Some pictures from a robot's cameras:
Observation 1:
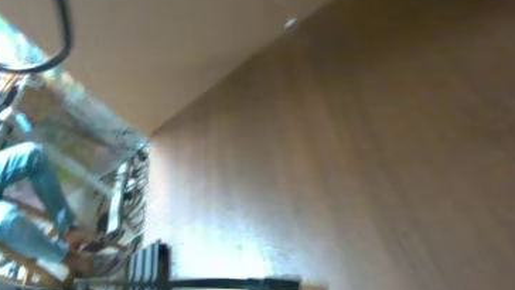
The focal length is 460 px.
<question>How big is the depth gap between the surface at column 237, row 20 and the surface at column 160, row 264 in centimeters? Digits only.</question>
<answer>18.6</answer>
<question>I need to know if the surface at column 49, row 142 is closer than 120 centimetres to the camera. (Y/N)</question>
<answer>N.</answer>
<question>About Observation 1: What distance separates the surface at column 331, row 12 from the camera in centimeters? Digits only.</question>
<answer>85.5</answer>
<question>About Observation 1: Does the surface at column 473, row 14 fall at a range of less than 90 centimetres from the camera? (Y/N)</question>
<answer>Y.</answer>
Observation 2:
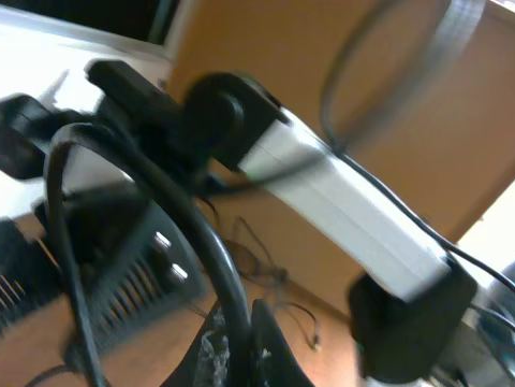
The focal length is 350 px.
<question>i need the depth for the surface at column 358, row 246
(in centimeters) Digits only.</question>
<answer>29.0</answer>
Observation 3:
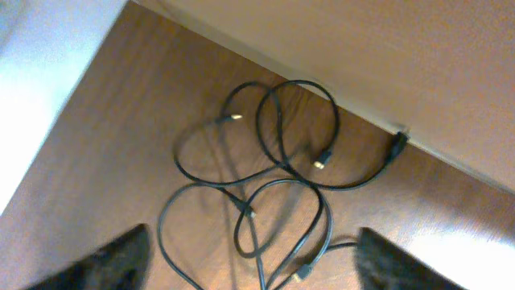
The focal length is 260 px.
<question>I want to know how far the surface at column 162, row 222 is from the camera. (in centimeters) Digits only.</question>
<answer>43.1</answer>
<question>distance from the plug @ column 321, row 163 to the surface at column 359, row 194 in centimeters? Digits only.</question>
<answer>6.8</answer>
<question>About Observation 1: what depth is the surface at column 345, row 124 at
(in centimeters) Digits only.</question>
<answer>64.4</answer>
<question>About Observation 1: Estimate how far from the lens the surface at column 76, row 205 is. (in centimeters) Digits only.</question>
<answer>249.0</answer>
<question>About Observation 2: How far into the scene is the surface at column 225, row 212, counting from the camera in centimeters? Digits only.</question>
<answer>103.0</answer>
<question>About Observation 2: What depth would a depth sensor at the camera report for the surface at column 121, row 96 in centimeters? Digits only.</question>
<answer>26.3</answer>
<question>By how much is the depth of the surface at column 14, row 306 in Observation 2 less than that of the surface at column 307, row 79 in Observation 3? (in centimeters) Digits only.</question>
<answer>17.0</answer>
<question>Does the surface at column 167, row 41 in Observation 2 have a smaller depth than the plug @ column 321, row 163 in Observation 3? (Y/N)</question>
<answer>N.</answer>
